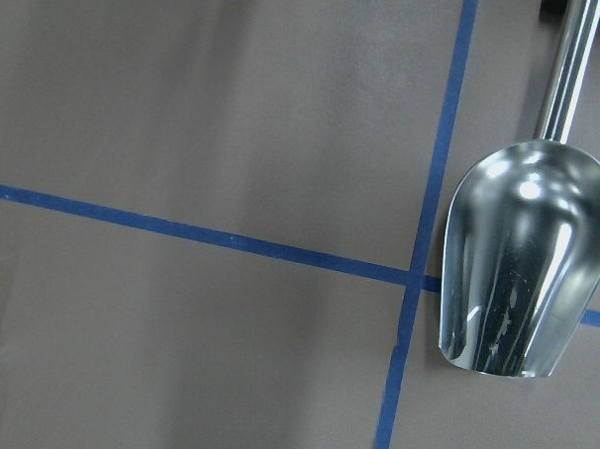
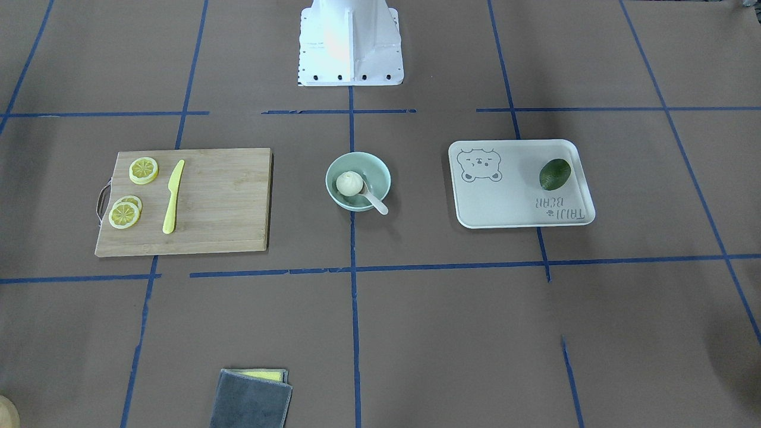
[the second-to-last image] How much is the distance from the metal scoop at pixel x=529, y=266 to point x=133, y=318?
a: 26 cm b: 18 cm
a
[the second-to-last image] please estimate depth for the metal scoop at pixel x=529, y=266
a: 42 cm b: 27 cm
b
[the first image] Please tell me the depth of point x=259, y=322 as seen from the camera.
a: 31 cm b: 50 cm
a
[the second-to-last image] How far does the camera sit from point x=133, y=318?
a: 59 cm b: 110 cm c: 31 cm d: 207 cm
c
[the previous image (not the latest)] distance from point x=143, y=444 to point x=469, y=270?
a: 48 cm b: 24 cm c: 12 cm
b
